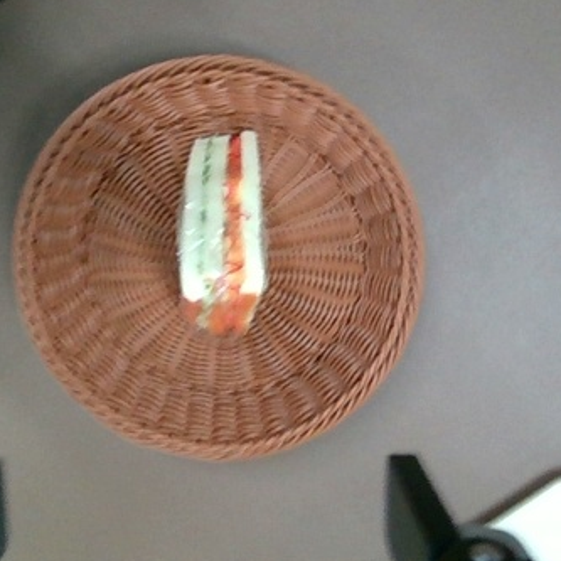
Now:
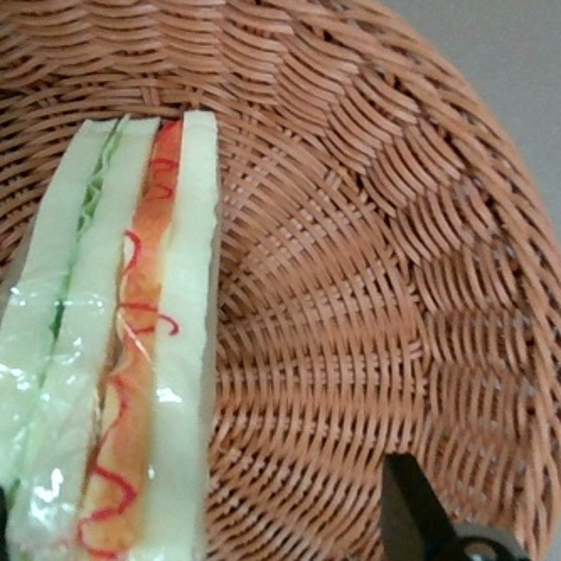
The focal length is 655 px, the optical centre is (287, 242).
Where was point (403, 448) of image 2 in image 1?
[354, 287]
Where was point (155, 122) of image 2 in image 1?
[228, 137]
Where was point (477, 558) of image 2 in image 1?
on the gripper
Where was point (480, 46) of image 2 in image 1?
[382, 88]
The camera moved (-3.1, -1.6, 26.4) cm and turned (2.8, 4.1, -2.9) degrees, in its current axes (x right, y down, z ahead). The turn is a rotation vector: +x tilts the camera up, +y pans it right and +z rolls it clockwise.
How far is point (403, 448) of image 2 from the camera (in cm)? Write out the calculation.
Match in image 1: (354, 287)
Lens distortion: small
With the camera's turn undone = (354, 287) rotated by (-2.8, -4.1, 2.9) degrees = (304, 321)
Shift in y = 321 − 448 = -127 px
Pixels from centre = 321 − 242 = 79 px
Depth = (focal length × move down − pixels from centre × move ahead) / shift = (655 × (-1.6) − 79 × 26.4) / (-127) = (-1048 − 2085.6) / (-127) = -3133.6 / (-127) = 24.7 cm
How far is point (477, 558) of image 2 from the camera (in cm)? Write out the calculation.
Match in image 1: it moves with the camera, so can't triangulate
Depth ≈ 10.3 cm
